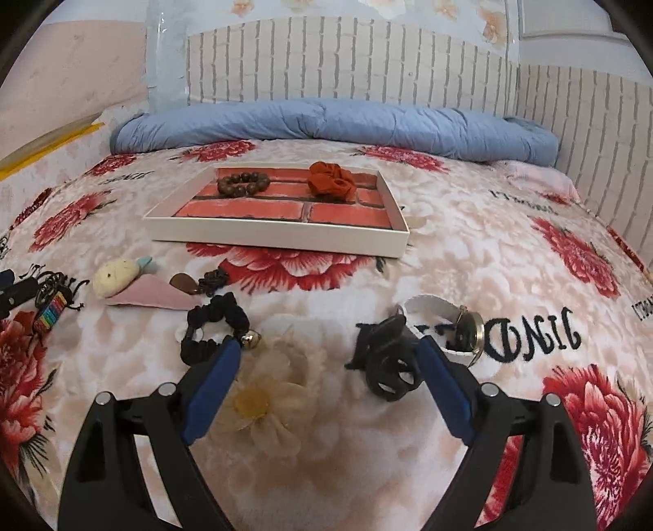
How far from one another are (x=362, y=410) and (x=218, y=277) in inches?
6.58

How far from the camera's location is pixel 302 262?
26.8 centimetres

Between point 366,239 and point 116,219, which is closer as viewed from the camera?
point 366,239

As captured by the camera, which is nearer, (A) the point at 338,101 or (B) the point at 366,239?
(B) the point at 366,239

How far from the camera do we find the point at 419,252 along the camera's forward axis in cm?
29.6

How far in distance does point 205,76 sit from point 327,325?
145.6 centimetres

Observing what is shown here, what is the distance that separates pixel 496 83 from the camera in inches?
33.41

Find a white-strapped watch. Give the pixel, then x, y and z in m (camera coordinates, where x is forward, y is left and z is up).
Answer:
[458, 333], at (0.188, -0.111, -0.055)

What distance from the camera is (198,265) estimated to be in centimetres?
25.0

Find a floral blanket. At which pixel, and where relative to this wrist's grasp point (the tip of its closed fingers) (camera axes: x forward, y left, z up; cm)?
(469, 253), offset (15.9, -18.4, 5.5)

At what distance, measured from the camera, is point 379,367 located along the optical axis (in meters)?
0.147

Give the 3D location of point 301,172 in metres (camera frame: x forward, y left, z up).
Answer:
(0.451, 0.049, 0.180)

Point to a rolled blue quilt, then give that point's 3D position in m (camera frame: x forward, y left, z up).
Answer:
(327, 123), at (0.755, 0.001, 0.492)

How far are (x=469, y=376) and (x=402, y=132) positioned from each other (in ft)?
2.820

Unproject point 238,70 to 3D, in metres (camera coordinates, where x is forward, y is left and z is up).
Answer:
(0.935, 0.458, 1.014)

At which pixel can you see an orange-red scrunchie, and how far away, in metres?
(332, 182), 0.366 metres

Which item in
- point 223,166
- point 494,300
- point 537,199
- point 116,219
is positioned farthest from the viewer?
point 537,199

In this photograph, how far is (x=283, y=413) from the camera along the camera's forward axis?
0.120 metres

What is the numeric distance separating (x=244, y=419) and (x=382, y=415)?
0.275 ft

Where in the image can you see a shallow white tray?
(282, 237)

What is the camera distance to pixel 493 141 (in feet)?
2.251

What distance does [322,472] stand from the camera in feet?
0.343

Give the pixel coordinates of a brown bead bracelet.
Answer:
(244,184)
